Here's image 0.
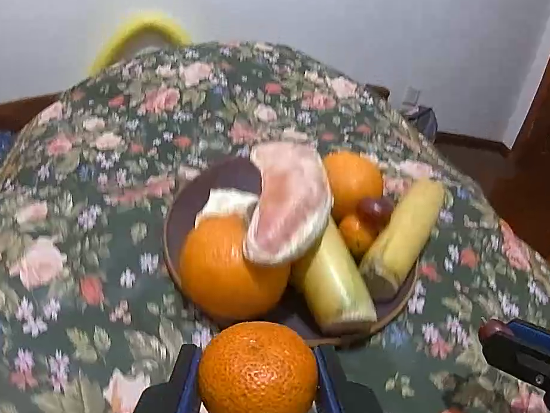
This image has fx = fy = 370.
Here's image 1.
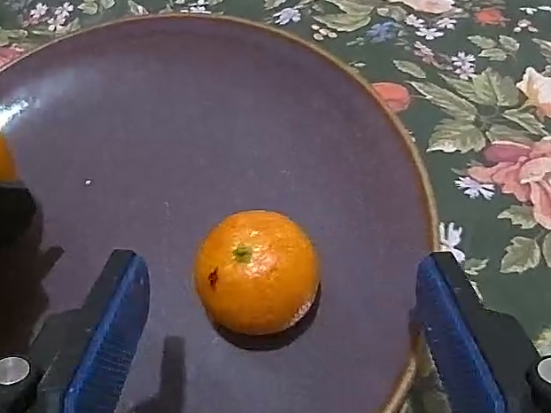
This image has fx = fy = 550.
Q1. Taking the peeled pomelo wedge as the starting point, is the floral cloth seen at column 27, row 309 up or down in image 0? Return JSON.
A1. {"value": "down"}

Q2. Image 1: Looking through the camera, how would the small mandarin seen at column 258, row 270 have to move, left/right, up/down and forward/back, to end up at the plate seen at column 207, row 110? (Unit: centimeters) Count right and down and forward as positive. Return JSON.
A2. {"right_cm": -2.1, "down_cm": -4.1, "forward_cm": 6.5}

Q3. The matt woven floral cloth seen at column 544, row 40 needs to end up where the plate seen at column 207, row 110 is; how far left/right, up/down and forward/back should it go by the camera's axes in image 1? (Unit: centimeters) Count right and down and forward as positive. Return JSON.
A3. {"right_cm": -17.6, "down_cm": 4.4, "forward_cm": -8.5}

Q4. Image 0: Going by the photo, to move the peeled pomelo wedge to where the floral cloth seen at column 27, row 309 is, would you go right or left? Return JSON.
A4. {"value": "left"}

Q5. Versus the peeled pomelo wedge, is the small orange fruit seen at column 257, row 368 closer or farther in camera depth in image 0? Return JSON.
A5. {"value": "closer"}

